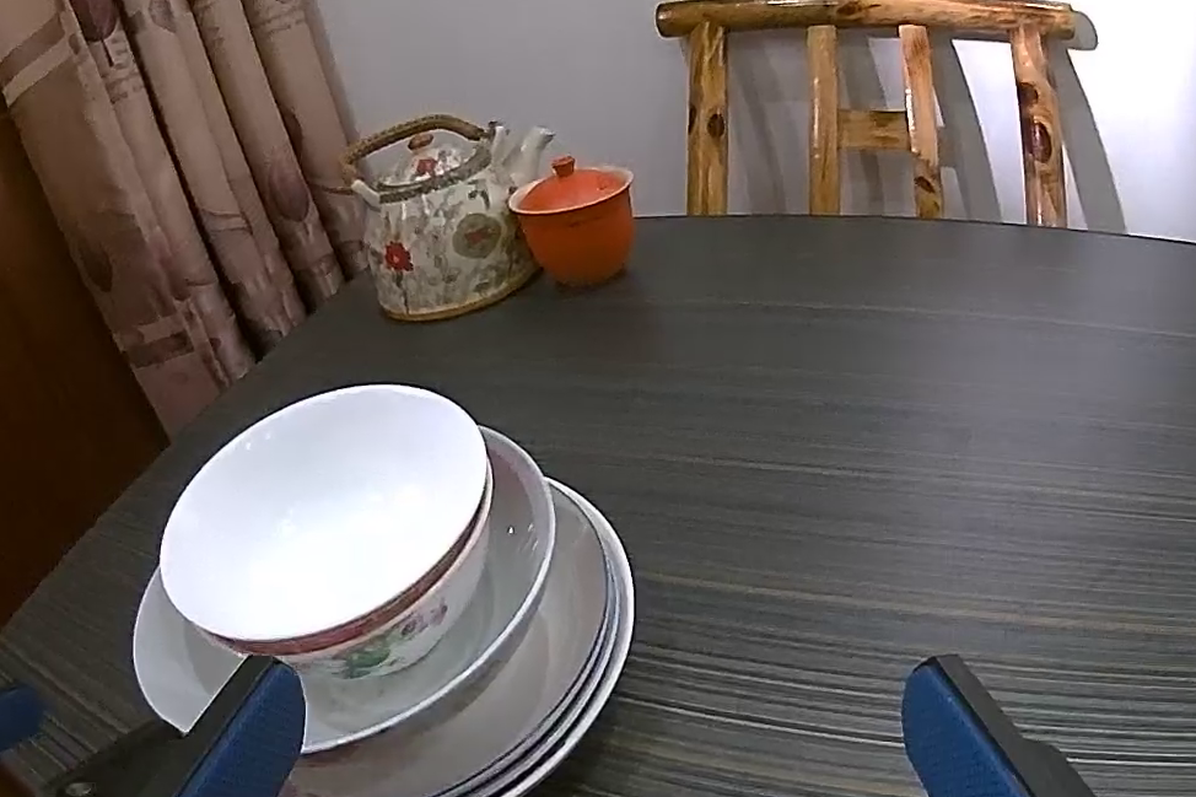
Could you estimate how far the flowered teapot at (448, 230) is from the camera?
50.6 centimetres from the camera.
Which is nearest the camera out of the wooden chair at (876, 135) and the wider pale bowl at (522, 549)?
The wider pale bowl is closer.
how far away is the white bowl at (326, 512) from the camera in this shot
Roughly 24.5 centimetres from the viewpoint.
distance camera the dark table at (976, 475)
Around 31.5 centimetres.
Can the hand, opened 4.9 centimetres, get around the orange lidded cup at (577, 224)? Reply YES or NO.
NO.
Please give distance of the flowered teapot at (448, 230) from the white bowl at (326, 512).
Around 31.1 centimetres, point to point.
